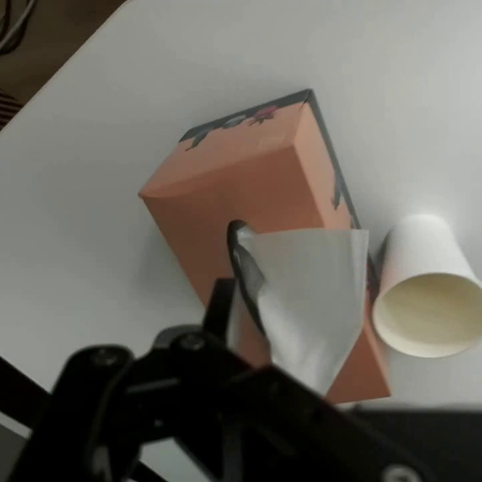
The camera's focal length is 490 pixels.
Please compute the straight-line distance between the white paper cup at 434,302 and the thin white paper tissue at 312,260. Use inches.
~6.3 in
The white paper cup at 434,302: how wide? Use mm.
Around 85 mm across.
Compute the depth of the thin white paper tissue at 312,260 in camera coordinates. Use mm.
Around 298 mm.
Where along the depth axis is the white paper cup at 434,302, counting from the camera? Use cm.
Approximately 40.8 cm.
